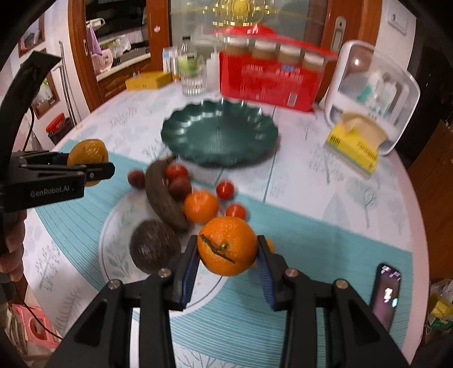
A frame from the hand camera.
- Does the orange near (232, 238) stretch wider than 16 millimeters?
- Yep.
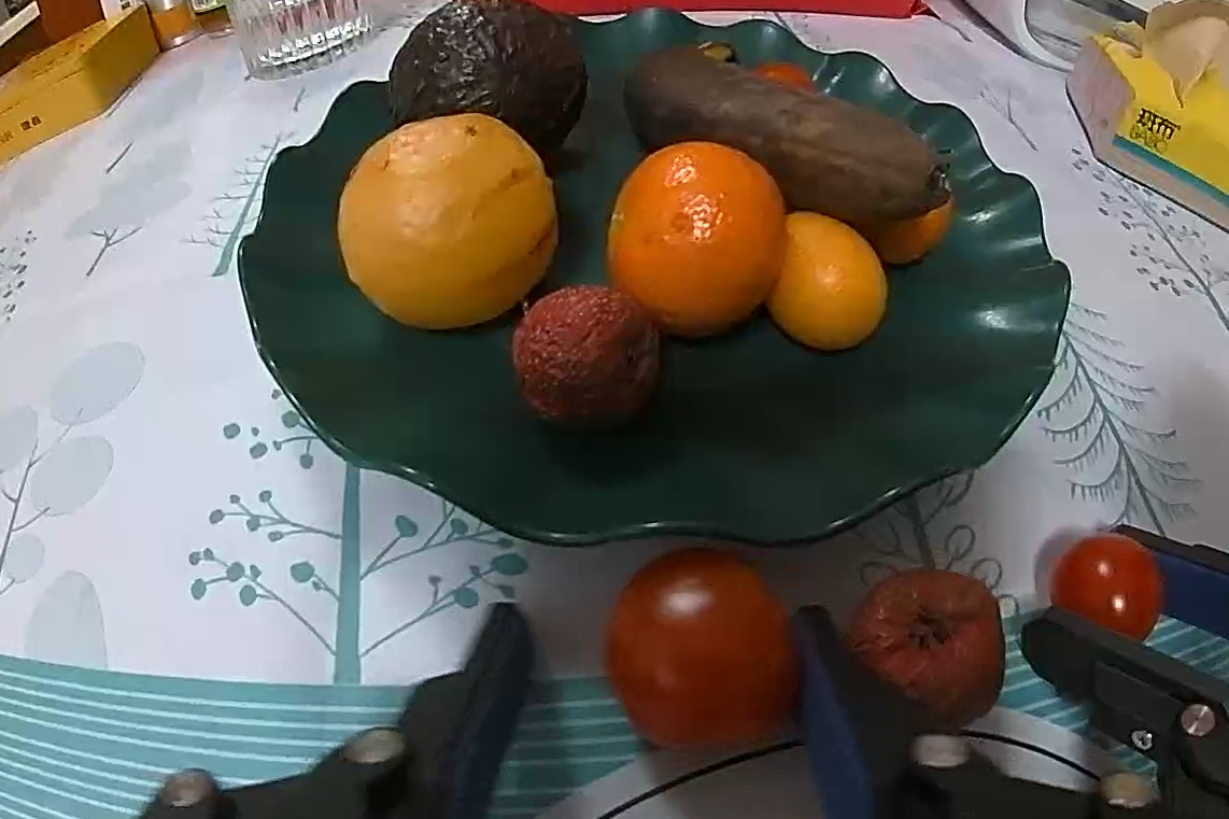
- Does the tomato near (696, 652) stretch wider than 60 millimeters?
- Nope.
